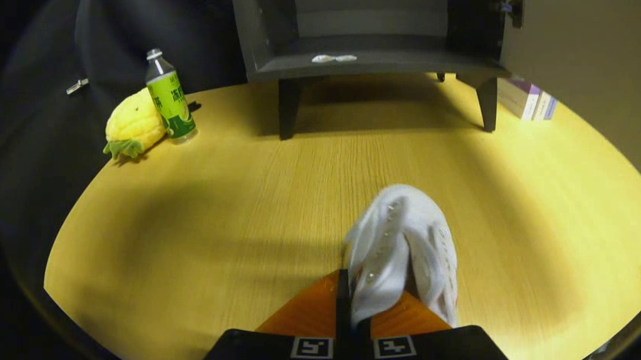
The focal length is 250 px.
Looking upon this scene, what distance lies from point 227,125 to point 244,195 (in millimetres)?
221

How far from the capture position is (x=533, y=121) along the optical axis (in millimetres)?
329

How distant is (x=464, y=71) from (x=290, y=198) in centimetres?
27.5

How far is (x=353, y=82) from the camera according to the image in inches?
19.93

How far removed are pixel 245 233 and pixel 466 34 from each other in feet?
1.681

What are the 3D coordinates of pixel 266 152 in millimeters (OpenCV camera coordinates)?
(-76, -44, 344)

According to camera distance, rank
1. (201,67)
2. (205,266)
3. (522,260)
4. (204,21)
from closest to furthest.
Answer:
(522,260) → (205,266) → (204,21) → (201,67)

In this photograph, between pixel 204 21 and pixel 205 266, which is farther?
pixel 204 21

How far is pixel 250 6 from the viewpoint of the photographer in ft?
0.746

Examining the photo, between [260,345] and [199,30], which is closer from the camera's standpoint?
[260,345]

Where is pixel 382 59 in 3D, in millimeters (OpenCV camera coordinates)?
(73, -172, 271)

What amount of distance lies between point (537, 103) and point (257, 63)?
1.544ft

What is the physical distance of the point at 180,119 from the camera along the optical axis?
400 mm

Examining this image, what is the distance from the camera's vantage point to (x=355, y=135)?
1.141ft

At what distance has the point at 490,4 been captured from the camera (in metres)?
0.215

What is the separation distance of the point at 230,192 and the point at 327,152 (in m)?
0.137

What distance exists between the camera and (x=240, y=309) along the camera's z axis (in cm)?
18.2

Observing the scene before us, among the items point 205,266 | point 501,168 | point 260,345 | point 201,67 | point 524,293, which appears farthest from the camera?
point 201,67

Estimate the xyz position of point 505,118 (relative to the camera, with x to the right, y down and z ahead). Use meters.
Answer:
(0.326, -0.124, 0.345)

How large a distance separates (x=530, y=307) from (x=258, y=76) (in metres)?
0.401

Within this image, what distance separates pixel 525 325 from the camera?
11.5 cm

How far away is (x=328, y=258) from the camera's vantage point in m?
0.214

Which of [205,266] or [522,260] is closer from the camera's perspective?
[522,260]
